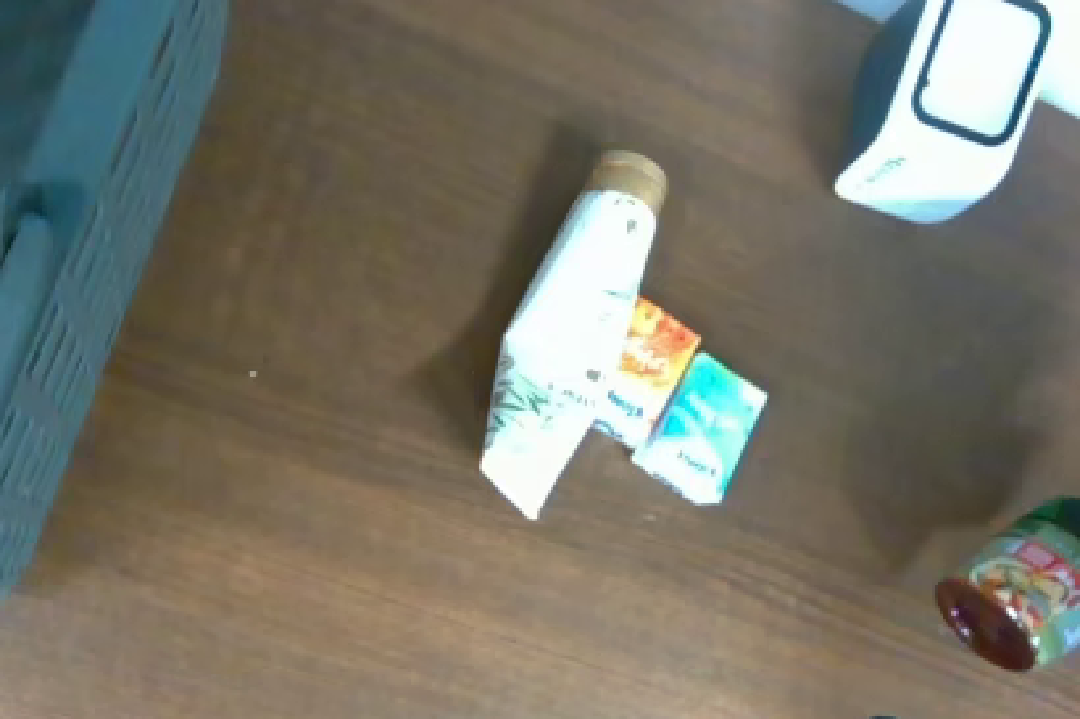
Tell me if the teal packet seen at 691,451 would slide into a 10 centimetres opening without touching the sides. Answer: yes
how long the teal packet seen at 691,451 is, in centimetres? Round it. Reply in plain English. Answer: The longest side of the teal packet seen at 691,451 is approximately 8 centimetres.
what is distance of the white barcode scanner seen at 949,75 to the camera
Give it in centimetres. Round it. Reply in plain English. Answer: The camera is separated from the white barcode scanner seen at 949,75 by 51 centimetres.
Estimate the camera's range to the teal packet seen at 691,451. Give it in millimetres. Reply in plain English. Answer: The teal packet seen at 691,451 sits 488 millimetres from the camera.
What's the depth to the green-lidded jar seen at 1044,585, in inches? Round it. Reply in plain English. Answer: The green-lidded jar seen at 1044,585 sits 17 inches from the camera.
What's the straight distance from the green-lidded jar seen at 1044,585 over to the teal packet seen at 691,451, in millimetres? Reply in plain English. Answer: The distance from the green-lidded jar seen at 1044,585 to the teal packet seen at 691,451 is 189 millimetres.
